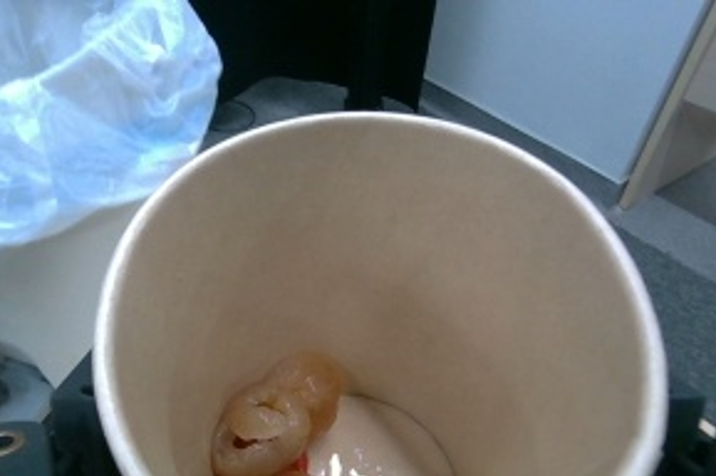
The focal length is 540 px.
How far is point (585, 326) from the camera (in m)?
0.080
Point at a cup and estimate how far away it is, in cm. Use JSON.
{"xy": [372, 239], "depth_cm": 11.3}
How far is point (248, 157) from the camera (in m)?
0.089
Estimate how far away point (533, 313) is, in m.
0.092
